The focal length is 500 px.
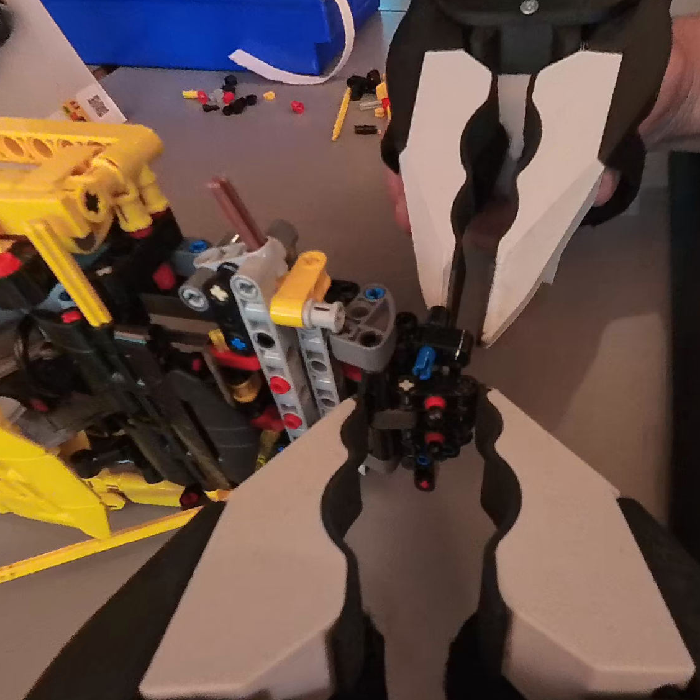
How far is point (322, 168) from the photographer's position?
15.24 inches

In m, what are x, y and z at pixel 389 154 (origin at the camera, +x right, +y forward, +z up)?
(0.017, 0.199, 0.068)

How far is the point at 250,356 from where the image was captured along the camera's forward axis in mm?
141

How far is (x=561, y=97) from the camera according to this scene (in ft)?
0.550

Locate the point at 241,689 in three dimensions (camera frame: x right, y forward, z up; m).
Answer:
(-0.013, 0.058, -0.043)

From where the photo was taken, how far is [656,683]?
0.051 metres

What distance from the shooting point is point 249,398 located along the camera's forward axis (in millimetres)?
148

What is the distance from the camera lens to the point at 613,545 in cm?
7.3

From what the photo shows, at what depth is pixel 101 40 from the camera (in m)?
0.563

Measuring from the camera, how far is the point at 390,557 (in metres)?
0.170

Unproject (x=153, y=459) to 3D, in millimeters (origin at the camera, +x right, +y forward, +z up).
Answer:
(-58, 161, -36)

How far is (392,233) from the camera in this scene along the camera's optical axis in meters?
0.318
